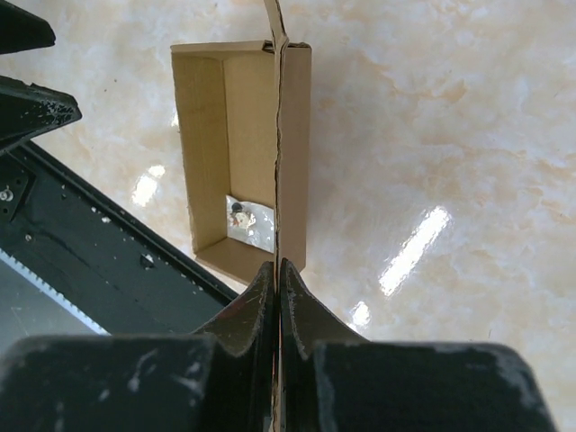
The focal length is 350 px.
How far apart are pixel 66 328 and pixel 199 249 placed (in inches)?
9.02

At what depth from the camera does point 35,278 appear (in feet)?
1.360

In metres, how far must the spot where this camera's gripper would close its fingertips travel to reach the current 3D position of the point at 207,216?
0.191

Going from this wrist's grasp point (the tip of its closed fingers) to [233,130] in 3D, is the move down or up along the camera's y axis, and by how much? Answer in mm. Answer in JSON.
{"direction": "up", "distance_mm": 97}

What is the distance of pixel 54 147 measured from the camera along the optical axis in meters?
0.389

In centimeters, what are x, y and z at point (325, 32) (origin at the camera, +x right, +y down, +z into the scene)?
(3.4, -16.8, 31.7)

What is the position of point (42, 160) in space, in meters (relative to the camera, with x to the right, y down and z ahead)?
(-0.278, -0.066, 0.395)

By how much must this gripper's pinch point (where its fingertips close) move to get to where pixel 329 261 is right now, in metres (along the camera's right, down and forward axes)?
(0.045, 0.022, 0.201)

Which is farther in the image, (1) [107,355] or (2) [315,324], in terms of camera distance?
(2) [315,324]

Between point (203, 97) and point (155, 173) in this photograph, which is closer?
point (203, 97)

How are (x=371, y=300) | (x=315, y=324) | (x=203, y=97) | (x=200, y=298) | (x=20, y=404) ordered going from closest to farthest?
1. (x=20, y=404)
2. (x=315, y=324)
3. (x=203, y=97)
4. (x=371, y=300)
5. (x=200, y=298)

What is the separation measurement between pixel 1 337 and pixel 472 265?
0.555m

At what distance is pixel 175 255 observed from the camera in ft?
1.254

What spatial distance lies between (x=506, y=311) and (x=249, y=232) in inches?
9.90

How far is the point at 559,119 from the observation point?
0.962 feet

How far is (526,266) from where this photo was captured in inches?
12.46

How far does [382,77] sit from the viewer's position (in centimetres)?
31.4

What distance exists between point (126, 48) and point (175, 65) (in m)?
0.134

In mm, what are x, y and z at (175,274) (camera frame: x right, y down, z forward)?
(-123, 61, 383)

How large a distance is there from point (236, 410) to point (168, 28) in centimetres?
38.3

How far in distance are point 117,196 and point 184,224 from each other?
8.3 cm

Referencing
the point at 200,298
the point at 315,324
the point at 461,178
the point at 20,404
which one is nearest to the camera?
the point at 20,404

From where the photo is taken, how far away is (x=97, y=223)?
0.391 m

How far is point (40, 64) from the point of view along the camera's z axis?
37.5 cm

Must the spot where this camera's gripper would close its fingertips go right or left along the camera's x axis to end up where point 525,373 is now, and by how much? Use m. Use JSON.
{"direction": "right", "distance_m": 0.026}

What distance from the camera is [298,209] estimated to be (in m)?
0.259

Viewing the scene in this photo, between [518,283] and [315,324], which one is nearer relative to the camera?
[315,324]
